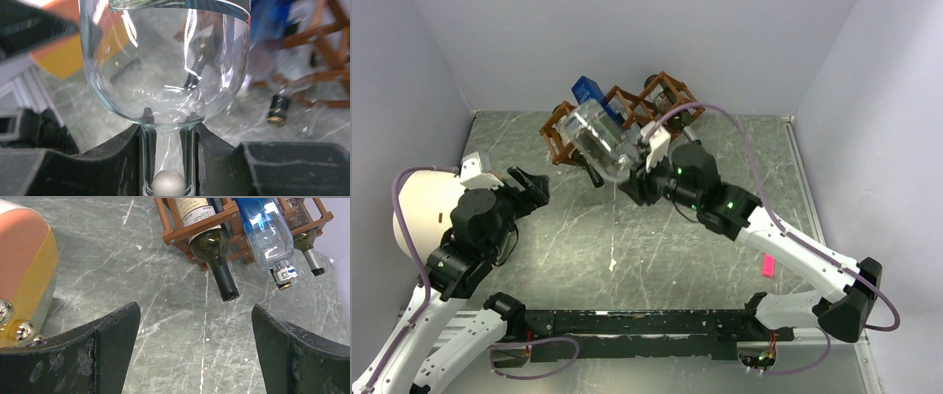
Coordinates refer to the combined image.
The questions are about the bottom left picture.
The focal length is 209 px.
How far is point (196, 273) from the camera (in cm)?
52.3
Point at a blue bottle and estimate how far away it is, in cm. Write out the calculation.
Position in the image: (255, 209)
Endpoints: (244, 230), (281, 214)
Size in pixels = √((281 - 244)² + (230 - 214)²) = 40 px
Real size ≈ 6.5 cm
Depth = focal length × real size / size in pixels = 209 × 6.5 / 40 = 34.0 cm
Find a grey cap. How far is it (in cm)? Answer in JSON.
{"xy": [312, 259], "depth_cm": 52.8}
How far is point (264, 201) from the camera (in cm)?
35.0
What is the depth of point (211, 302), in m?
0.51
